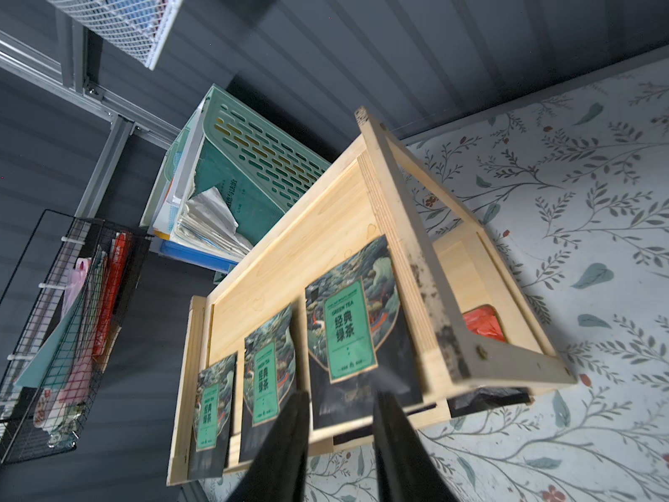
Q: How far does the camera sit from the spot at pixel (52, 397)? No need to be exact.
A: 51 centimetres
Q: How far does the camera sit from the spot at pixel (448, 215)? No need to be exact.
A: 39 centimetres
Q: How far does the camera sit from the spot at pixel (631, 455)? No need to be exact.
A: 21 centimetres
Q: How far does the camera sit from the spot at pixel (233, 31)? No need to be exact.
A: 40 centimetres
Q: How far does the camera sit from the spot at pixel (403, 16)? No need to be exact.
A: 31 centimetres
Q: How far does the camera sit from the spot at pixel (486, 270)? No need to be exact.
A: 31 centimetres
